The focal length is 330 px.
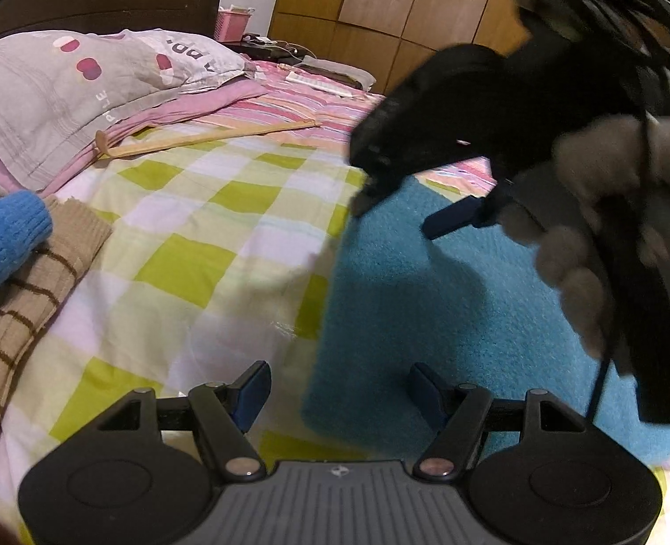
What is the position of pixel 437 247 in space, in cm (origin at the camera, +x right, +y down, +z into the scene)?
(7.3, -1.9, 22.8)

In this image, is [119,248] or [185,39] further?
[185,39]

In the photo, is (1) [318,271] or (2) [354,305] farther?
(1) [318,271]

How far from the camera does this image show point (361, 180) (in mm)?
380

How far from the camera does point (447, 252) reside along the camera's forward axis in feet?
0.748

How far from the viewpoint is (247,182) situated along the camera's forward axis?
311 mm

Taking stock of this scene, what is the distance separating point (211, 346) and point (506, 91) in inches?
7.02

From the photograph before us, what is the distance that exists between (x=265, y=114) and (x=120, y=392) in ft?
1.859

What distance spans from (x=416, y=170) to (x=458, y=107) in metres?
0.046

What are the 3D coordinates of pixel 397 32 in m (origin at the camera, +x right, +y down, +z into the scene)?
(0.381, -1.503, 1.622)

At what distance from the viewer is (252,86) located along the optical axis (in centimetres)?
64.0

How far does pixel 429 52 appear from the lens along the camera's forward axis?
1671mm

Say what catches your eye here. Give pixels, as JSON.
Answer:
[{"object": "blue knit", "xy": [8, 237]}, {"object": "tan striped knit", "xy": [30, 295]}, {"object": "teal knitted sweater", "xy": [424, 312]}]

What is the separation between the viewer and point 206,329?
6.80 inches

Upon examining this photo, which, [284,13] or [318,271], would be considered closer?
[318,271]

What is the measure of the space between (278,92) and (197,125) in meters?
0.336

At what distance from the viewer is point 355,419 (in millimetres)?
139

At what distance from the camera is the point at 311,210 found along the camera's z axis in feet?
0.955
